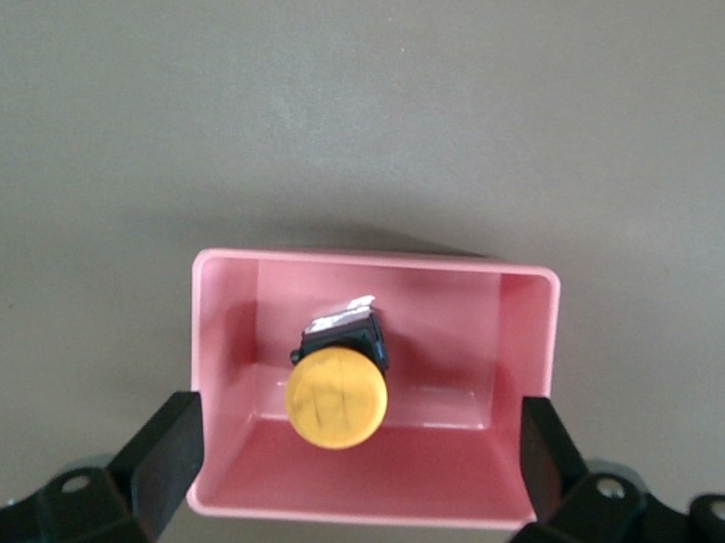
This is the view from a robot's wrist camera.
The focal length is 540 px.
The pink tray at x=469, y=322, left of the hand or right of it?
A) left B) right
B
Approach-axis distance from fingertips to the yellow button at x=335, y=388, please.
A) 0.039 m B) 0.022 m C) 0.069 m D) 0.012 m
A
What is the lateral distance, with direction, from the gripper tips to the yellow button at x=335, y=388? (Unit: m)
Left: 0.014 m.
how far forward along the approach axis is the pink tray at x=469, y=322 relative to the finger tips
A) 0.118 m B) 0.072 m
A
